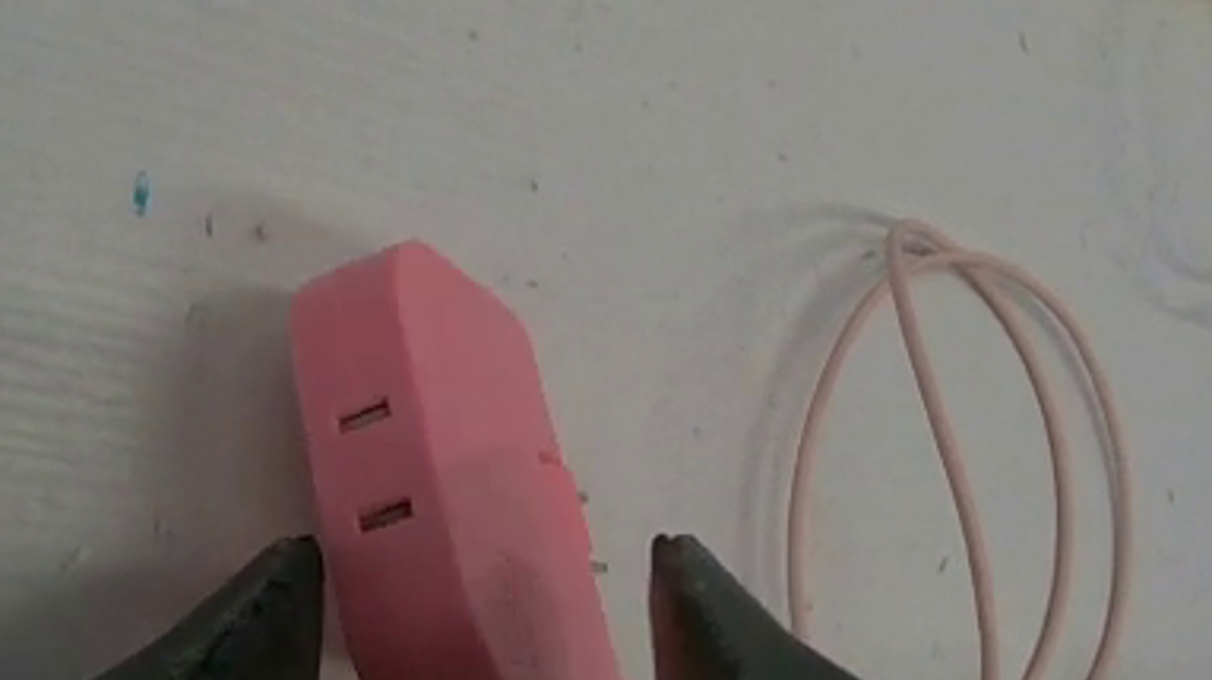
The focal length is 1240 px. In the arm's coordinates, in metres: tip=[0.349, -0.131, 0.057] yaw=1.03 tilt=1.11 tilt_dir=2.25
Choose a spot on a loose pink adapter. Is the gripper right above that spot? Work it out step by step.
Loose pink adapter: at (450, 504)
Going straight down, the gripper lands at: (479, 558)
Gap right in the picture: about -0.003 m
Gap up in the picture: about 0.007 m
Picture right, in the arm's axes = (cos(yaw), sin(yaw)) = (cos(1.03), sin(1.03)) = (0.515, 0.857)
Picture up, in the arm's axes = (-sin(yaw), cos(yaw)) = (-0.857, 0.515)
Move = gap right * picture right + gap up * picture up = -0.003 * (0.515, 0.857) + 0.007 * (-0.857, 0.515) = (-0.008, 0.001) m
New position = tip + move = (0.349, -0.131) + (-0.008, 0.001) = (0.341, -0.130) m
Distance to move = sqrt((-0.008)^2 + 0.001^2) = 0.008 m
Lined up (within 0.02 m)? 0.008 < 0.02, so yes
